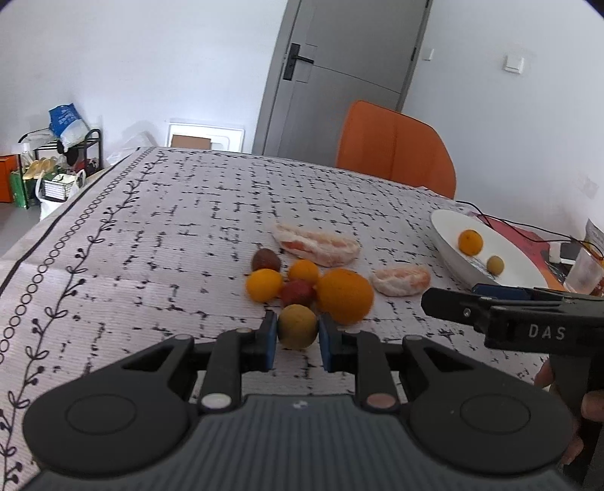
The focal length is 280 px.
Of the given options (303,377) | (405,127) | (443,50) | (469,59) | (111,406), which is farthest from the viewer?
(443,50)

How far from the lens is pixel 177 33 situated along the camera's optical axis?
1090mm

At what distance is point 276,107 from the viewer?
1.470 meters

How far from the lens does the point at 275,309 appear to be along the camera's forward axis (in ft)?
0.637

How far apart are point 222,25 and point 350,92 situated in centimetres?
85.6

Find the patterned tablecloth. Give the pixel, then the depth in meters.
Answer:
(170,226), 0.237 meters

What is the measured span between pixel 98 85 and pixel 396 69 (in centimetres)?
184.8

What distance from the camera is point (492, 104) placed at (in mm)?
890

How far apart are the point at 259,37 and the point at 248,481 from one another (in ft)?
5.623

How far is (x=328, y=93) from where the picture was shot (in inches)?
57.79

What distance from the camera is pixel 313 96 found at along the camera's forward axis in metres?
1.465

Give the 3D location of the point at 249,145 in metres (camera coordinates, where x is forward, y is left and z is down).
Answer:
(1.581, 0.303, -0.637)

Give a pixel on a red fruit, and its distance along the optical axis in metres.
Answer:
(298,292), 0.188 metres

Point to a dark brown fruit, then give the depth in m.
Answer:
[266,259], 0.212 m

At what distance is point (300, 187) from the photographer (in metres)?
0.387

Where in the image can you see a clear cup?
[584,270]

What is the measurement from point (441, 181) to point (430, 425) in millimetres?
932

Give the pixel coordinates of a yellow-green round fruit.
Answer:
(296, 325)

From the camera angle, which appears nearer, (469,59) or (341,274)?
(341,274)

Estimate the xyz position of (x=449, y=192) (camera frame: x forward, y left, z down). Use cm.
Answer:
(82.3, -49.6, -19.7)

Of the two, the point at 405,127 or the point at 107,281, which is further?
the point at 405,127

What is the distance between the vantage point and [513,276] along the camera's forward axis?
1.061 feet
